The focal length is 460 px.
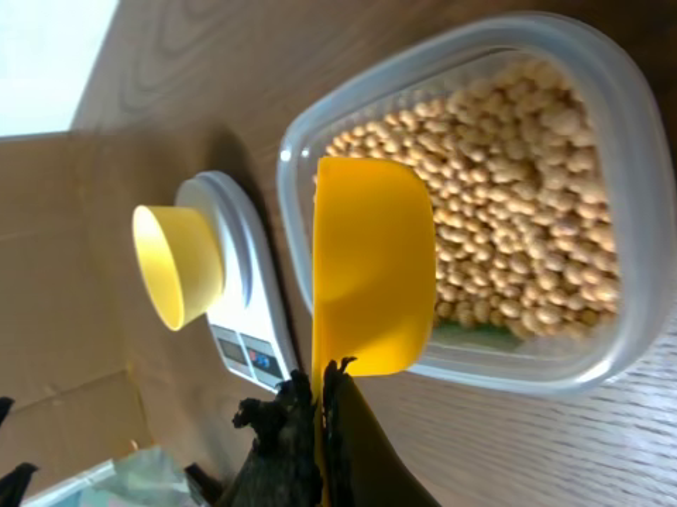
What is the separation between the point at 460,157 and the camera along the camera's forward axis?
0.18m

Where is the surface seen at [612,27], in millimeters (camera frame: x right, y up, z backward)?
(99, 82, -172)

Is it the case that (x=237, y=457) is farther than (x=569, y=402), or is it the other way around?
(x=237, y=457)

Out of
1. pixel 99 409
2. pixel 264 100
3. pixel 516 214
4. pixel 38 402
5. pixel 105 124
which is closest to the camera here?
pixel 516 214

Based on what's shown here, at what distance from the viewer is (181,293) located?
0.37 metres

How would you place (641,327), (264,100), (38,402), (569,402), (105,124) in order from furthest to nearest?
(38,402) → (105,124) → (264,100) → (569,402) → (641,327)

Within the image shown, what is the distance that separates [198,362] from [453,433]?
46.7 centimetres

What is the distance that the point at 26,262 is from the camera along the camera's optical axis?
0.99m

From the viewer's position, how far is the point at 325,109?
0.20 m

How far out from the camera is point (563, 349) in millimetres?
149

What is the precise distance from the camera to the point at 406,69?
0.16 metres

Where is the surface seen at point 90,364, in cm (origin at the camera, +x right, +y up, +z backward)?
(-60.0, -26.8, -106.3)

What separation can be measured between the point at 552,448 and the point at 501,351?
0.11 metres

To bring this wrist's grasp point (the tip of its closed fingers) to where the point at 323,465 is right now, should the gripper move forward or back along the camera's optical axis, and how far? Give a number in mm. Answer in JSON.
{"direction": "back", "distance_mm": 28}

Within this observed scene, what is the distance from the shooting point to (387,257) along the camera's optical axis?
0.11m

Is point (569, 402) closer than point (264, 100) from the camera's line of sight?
Yes

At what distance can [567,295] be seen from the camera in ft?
0.50

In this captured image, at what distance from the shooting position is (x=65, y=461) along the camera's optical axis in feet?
3.37

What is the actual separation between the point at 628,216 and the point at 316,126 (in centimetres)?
12.9

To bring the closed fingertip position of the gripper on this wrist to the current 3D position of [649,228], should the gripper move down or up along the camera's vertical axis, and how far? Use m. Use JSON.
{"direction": "up", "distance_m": 0.040}

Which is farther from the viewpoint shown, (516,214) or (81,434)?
(81,434)

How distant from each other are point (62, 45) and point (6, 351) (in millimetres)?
703

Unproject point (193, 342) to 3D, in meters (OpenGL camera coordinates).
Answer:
(-0.212, -0.131, -0.655)

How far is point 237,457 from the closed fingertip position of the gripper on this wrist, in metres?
0.60

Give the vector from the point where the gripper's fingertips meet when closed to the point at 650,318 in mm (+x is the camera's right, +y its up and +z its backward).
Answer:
(86, 18, -26)

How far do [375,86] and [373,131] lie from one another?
2.8 cm

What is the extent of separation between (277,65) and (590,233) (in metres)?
0.26
